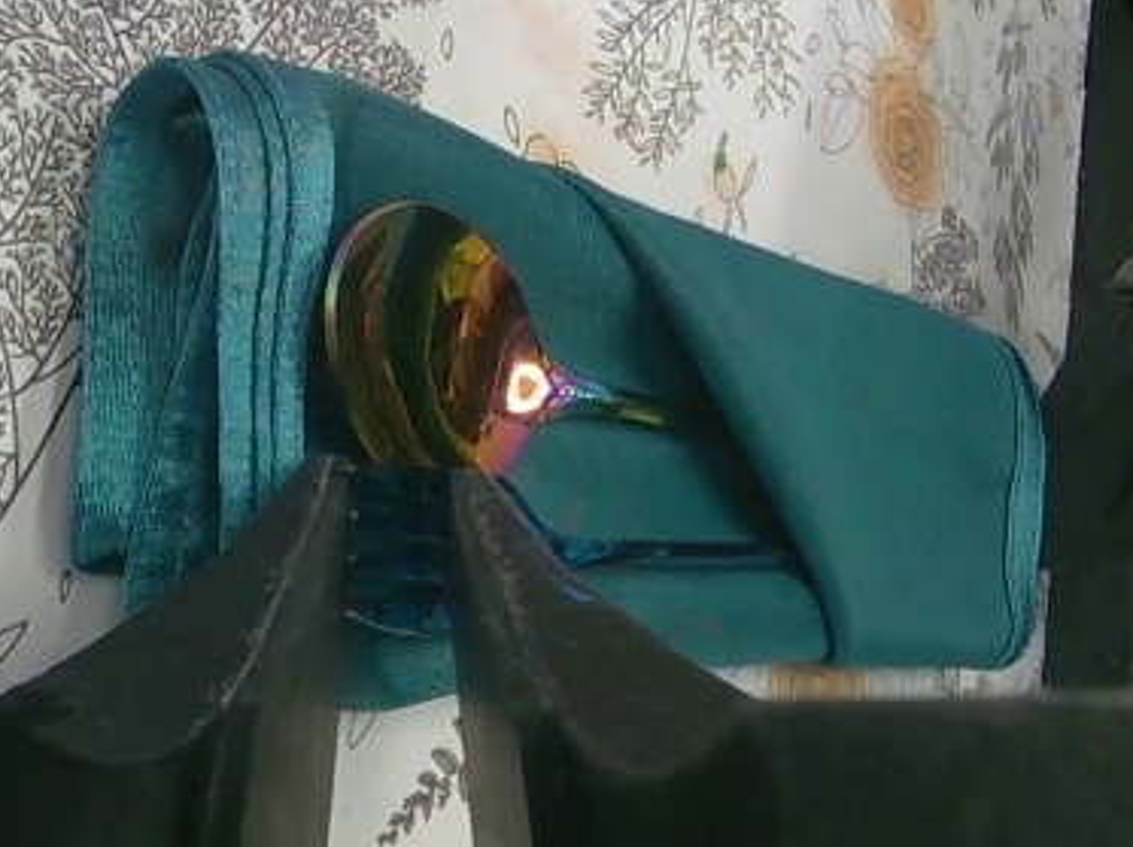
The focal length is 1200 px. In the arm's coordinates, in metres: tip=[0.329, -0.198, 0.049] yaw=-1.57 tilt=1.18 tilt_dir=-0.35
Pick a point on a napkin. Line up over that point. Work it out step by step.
Napkin: pixel (873, 456)
Going straight down, the gripper lands at: (376, 493)
Gap right in the picture ≈ 0.134 m
Gap up in the picture ≈ 0.012 m
Picture right, in the arm's axes = (cos(yaw), sin(yaw)) = (cos(-1.57), sin(-1.57)) = (0.001, -1.000)
Picture up, in the arm's axes = (-sin(yaw), cos(yaw)) = (1.000, 0.001)
Move = gap right × picture right + gap up × picture up = 0.134 × (0.001, -1.000) + 0.012 × (1.000, 0.001) = (0.012, -0.134) m
Target = tip + move = (0.329, -0.198) + (0.012, -0.134) = (0.341, -0.332) m
Distance to move = √(0.012² + (-0.134)²) = 0.135 m
Lined up already (within 0.02 m)? 0.135 ≥ 0.02, so no
